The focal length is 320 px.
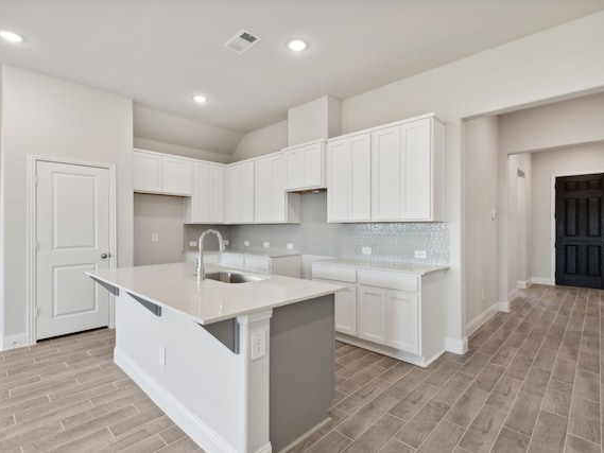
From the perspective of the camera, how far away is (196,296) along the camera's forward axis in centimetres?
185

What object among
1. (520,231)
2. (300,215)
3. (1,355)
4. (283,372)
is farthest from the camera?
(520,231)

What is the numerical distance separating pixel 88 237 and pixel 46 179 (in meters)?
0.76

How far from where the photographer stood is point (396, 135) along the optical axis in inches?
128

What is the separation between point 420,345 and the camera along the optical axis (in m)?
2.86

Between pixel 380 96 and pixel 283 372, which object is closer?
pixel 283 372

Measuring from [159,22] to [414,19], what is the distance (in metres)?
2.06

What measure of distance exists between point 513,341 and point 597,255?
4170 mm

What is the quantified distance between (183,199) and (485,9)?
4666 millimetres

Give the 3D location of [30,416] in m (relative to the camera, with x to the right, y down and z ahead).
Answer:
(-1.88, 1.31, 2.21)

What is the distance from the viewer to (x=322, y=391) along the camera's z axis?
2.07 metres

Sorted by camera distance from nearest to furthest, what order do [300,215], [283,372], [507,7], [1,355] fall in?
[283,372] → [507,7] → [1,355] → [300,215]

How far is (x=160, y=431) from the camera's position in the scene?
203cm

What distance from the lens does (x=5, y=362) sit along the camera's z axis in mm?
3053

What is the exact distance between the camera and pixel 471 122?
382 centimetres

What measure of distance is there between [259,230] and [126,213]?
6.74 feet

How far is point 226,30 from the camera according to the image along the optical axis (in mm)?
2700

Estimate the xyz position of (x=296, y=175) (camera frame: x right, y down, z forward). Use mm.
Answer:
(-68, -681, 4239)

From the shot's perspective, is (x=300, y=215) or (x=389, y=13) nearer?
(x=389, y=13)

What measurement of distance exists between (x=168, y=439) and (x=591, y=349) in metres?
4.00

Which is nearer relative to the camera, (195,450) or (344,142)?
(195,450)

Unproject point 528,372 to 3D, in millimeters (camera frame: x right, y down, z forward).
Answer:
(1977, 1279, 2765)

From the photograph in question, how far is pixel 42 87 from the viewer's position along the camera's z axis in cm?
352
